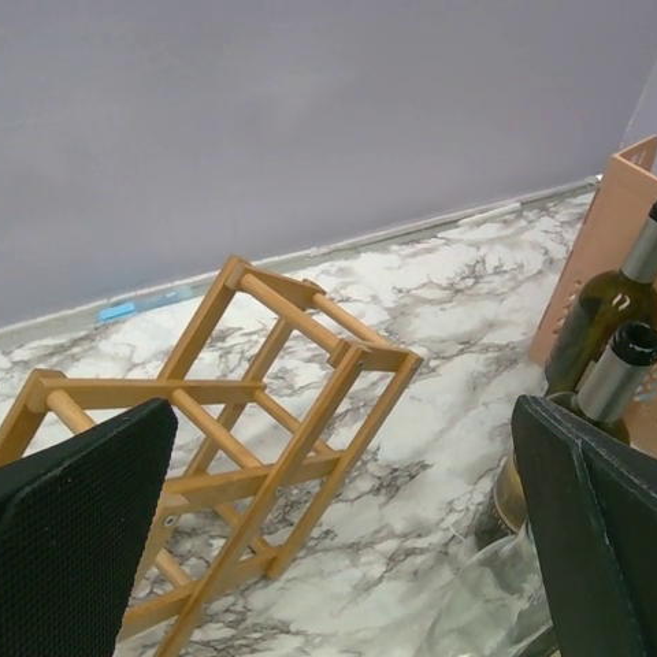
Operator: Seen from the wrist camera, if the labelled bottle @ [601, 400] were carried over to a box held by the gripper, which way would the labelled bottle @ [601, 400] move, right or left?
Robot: left
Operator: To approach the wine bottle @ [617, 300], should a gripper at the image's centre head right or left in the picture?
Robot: right
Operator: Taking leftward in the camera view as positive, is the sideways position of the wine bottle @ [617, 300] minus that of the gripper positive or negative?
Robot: negative
